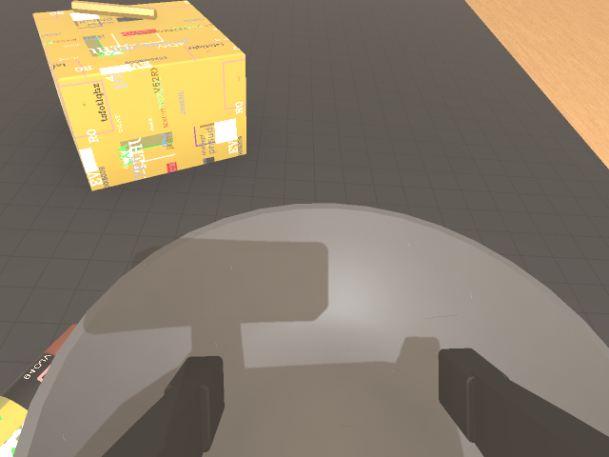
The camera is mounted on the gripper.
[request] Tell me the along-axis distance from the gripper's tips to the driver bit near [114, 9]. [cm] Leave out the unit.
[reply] 11.5
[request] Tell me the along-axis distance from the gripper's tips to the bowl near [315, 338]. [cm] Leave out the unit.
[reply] 3.3
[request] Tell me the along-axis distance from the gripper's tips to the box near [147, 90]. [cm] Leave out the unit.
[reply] 8.0
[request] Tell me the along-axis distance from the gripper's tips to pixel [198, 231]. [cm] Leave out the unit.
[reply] 2.1
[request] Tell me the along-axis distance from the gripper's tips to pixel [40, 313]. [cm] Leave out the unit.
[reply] 4.1
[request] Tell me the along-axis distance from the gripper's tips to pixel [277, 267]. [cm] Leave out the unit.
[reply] 3.5
